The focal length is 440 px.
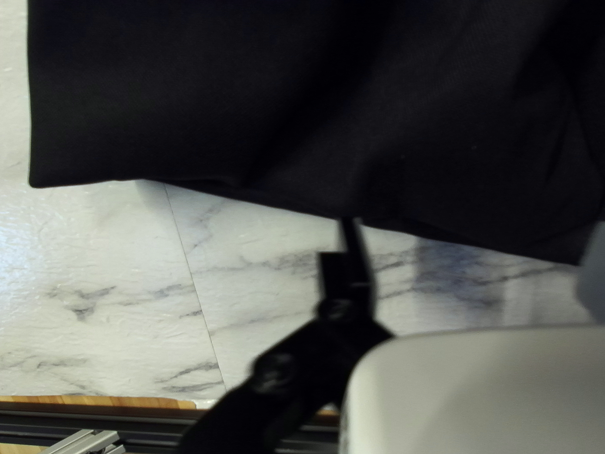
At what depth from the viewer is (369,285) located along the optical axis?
4.45 inches

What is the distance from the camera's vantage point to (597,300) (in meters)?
0.145

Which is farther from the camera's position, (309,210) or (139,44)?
(309,210)

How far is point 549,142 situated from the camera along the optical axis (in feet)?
0.497

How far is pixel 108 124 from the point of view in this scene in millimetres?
148

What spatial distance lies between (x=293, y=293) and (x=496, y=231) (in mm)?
100

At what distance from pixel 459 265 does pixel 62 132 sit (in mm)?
170

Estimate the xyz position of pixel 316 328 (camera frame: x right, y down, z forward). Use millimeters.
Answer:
(3, 25, 106)

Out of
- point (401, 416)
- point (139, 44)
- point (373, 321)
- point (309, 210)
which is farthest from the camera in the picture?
point (309, 210)

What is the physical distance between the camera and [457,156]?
0.483 ft

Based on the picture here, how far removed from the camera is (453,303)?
0.210m

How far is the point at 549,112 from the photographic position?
5.71 inches

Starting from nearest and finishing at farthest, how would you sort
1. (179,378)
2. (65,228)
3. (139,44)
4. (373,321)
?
(373,321), (139,44), (65,228), (179,378)

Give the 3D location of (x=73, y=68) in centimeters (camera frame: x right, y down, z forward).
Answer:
(-7.6, -5.3, 14.5)

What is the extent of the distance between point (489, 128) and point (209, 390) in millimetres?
214

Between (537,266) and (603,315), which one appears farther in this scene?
(537,266)

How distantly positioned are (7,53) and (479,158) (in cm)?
20.6

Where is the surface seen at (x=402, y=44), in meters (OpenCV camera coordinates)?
(0.031, -0.058, 0.141)

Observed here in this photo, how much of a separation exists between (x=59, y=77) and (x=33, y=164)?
0.035 meters

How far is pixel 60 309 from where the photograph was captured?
25.9 centimetres

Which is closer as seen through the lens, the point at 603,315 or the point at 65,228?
the point at 603,315

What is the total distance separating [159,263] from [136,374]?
87 mm

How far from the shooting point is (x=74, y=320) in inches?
10.30
